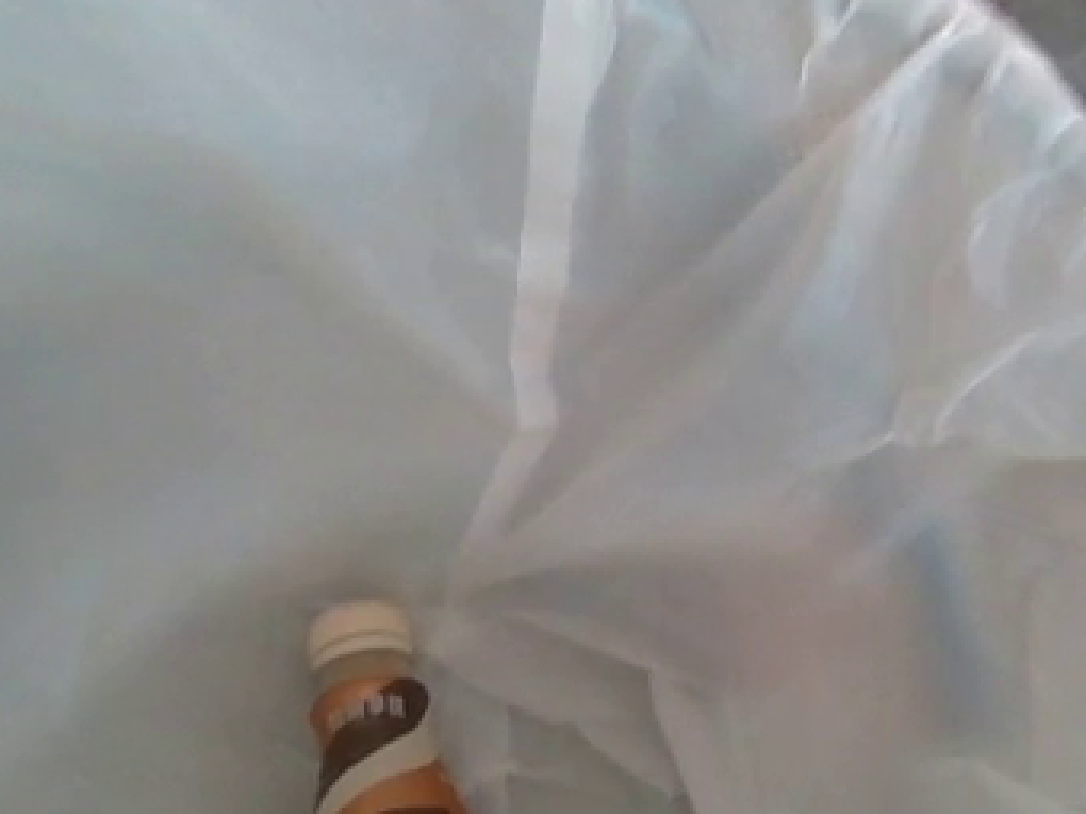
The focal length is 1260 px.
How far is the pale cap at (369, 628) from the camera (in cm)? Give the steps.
Physical size ≈ 3.0 cm
Opposite edges: (309, 640), (407, 622)
Apparent size = √((407 - 309)² + (640 - 622)²) = 100 px
Distance from the camera = focal length × physical size / apparent size = 1260 × 3.0 / 100 = 37.8 cm
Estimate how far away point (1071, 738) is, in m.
0.208
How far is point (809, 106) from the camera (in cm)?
21.0
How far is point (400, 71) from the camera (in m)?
0.222
